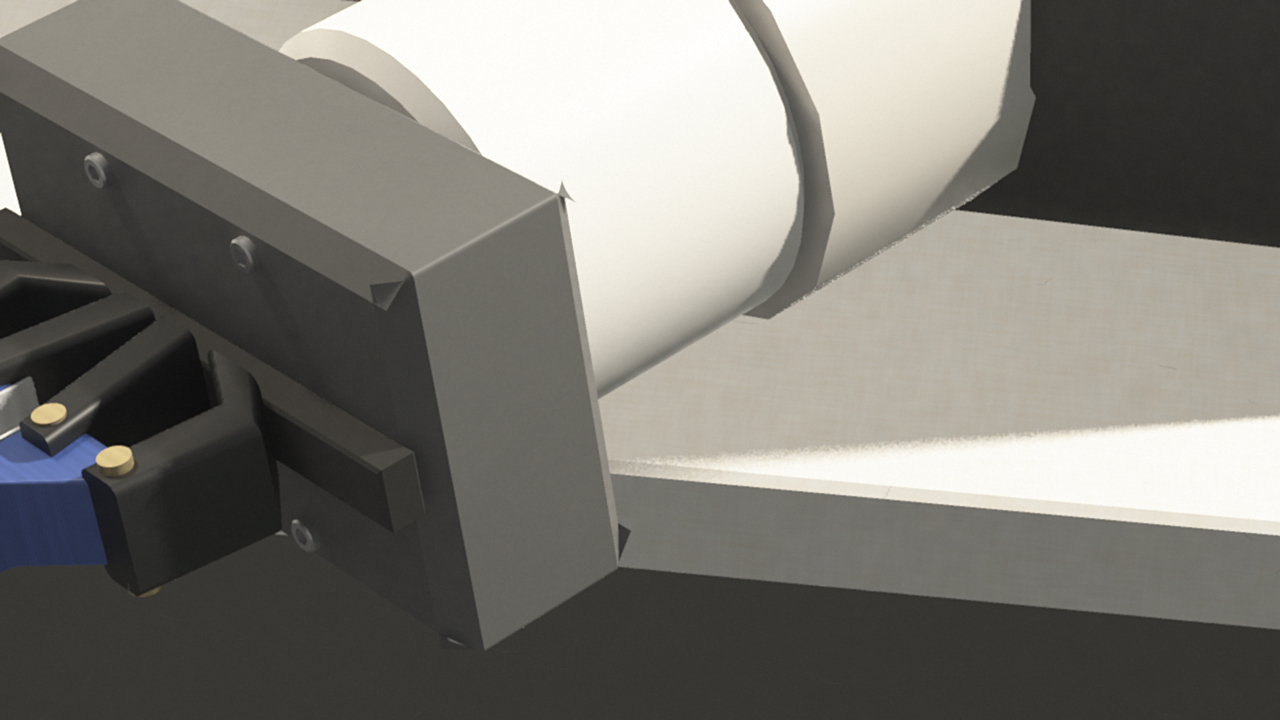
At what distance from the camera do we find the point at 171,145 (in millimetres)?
524

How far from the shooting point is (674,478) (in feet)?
2.702

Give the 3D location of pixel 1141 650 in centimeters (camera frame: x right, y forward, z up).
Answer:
(24.3, 193.0, -14.1)

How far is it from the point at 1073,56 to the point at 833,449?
10.47 inches

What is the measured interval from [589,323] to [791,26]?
0.165 ft

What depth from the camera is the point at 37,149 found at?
1.801 feet

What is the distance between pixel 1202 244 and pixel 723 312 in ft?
1.128

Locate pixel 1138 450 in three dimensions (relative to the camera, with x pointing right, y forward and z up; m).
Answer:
(0.104, 0.829, -0.019)

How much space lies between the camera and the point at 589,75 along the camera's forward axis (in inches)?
21.06

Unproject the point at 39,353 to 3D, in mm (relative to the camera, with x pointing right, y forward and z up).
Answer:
(-79, 523, 1)

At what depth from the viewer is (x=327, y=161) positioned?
0.514 m

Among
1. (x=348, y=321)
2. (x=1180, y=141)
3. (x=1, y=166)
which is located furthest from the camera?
(x=1, y=166)

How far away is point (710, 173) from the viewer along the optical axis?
54.2 centimetres

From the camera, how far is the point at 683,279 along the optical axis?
54.5 centimetres

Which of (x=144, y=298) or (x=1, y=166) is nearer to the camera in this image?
(x=144, y=298)

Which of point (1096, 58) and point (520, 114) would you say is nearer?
point (520, 114)

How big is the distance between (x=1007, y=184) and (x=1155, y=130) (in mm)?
27

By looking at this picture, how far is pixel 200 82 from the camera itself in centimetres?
53.6

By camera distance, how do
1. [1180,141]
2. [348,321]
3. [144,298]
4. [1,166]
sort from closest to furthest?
[348,321] → [144,298] → [1180,141] → [1,166]

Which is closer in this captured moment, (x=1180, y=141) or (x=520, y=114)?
(x=520, y=114)

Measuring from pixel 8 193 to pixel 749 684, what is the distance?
41.36 inches

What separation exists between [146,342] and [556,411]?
0.055 m

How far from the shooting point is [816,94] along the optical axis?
0.548 metres
